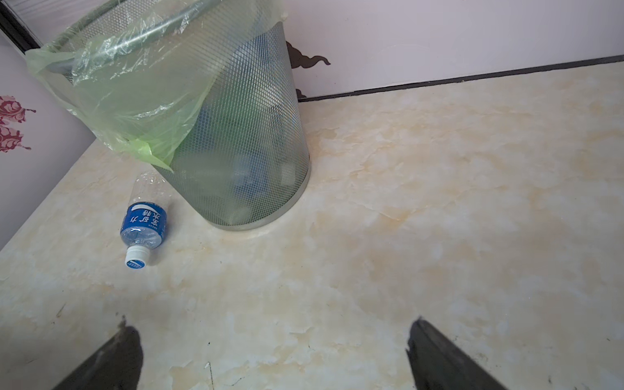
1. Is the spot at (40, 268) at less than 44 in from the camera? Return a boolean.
True
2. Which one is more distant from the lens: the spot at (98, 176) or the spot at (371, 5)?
Farther: the spot at (98, 176)
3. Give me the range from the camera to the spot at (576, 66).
Approximately 19.3 in.
